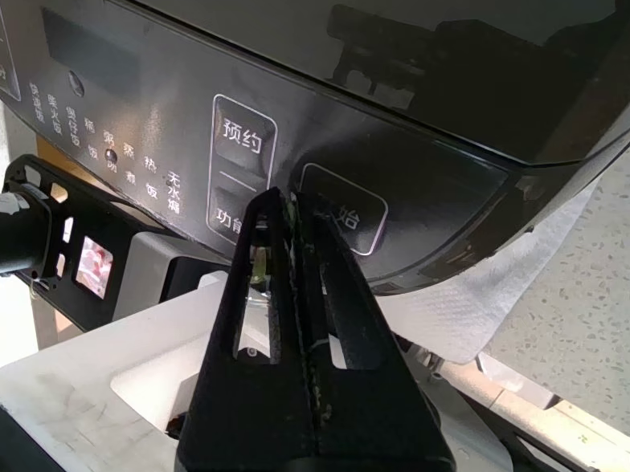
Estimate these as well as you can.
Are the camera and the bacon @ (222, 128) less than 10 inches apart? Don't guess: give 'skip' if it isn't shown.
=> skip
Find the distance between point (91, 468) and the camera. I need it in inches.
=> 9.0
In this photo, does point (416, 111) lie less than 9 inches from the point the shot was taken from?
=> Yes.
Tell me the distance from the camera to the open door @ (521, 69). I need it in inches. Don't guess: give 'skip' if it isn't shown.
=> skip
